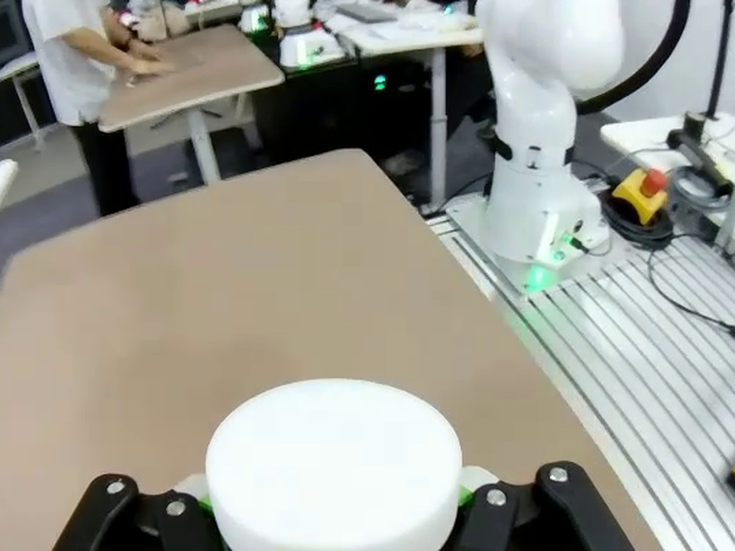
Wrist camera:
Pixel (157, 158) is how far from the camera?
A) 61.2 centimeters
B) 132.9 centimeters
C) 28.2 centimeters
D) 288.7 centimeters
D
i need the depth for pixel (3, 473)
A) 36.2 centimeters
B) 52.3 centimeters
A
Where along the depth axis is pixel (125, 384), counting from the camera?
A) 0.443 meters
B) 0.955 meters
A
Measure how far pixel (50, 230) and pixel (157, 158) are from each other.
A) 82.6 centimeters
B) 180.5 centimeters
A
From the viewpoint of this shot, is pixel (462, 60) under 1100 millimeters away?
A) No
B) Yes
A
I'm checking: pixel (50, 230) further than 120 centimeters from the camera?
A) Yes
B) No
A
